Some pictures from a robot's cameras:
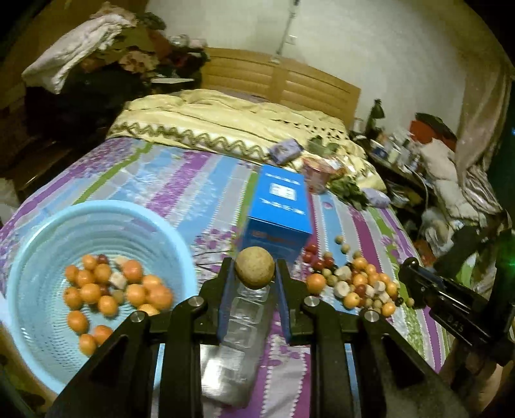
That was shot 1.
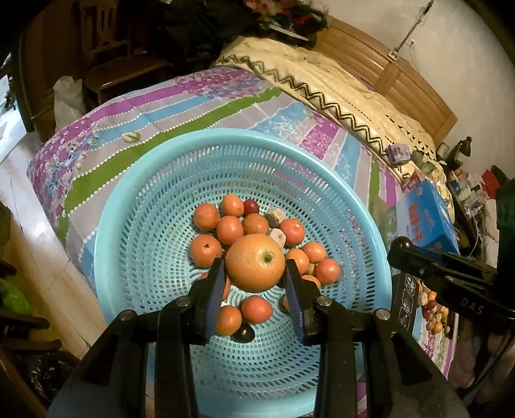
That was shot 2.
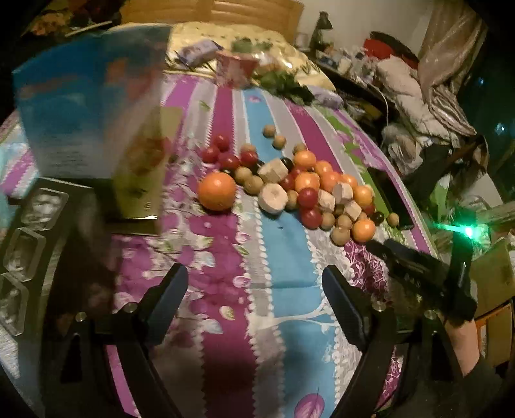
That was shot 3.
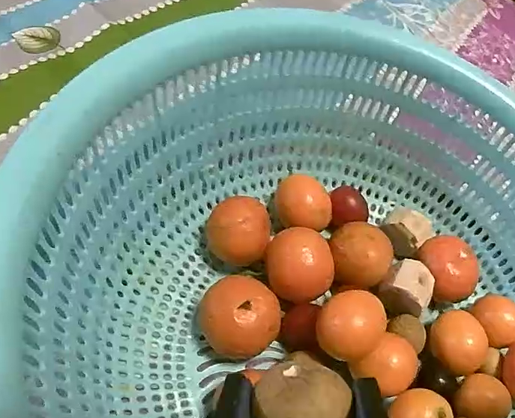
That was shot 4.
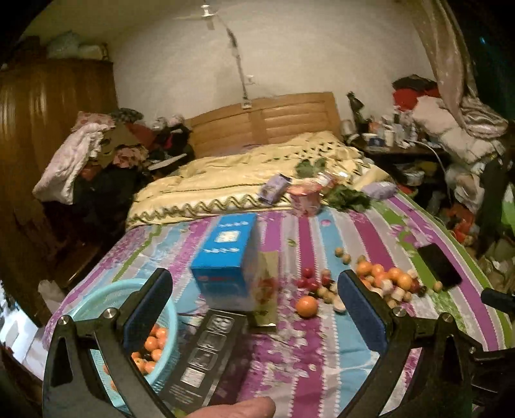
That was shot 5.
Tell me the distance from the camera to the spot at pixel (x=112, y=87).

152.6 cm

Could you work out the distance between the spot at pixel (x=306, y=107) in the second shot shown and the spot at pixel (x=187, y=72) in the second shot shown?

73.6 cm

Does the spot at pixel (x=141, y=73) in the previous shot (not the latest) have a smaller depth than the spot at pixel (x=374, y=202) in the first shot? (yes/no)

yes

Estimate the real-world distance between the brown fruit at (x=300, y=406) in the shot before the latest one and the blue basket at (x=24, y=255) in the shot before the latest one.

10.4 cm

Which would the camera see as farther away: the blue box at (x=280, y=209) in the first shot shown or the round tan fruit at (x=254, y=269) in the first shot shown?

the blue box

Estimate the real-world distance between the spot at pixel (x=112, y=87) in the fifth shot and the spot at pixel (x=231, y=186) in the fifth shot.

219.0 cm

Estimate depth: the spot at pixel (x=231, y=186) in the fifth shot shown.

101.9 cm

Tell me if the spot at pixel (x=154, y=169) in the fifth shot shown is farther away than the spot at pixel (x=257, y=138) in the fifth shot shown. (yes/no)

no

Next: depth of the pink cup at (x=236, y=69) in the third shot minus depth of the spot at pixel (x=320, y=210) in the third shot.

15.8 cm

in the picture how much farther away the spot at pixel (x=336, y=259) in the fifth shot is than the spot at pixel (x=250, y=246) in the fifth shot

15.6 cm

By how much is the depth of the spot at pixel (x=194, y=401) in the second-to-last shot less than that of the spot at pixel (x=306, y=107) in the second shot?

44.1 cm

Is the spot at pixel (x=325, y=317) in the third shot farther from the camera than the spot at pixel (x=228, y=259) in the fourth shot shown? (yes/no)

no

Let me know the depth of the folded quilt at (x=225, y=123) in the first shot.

90.7 cm

